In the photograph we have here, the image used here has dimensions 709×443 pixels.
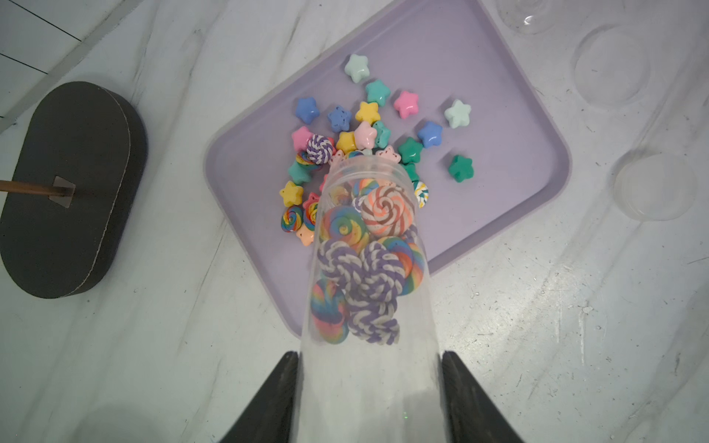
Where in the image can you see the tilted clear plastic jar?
[366, 384]

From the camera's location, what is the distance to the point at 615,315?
23.2cm

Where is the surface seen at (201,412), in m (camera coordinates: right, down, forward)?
(-0.174, 0.186, 0.261)

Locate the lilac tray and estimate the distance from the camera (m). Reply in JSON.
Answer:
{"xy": [510, 153], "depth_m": 0.233}

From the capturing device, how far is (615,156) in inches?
9.04

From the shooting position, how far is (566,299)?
23.5cm

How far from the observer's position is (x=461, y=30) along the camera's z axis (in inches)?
9.17

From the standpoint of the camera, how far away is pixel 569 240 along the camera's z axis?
0.767 feet

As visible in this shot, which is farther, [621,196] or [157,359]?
[157,359]

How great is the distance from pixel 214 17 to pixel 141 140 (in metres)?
0.14

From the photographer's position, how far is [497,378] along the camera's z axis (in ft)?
0.79

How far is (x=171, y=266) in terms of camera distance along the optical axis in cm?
25.9

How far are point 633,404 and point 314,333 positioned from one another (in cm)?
33.3

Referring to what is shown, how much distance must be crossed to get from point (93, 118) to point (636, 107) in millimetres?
509

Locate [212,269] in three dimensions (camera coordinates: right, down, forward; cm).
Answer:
(-15.8, 4.5, 25.6)

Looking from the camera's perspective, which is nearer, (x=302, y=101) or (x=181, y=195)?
(x=302, y=101)

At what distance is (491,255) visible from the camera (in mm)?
239

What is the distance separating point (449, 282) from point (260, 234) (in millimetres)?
190
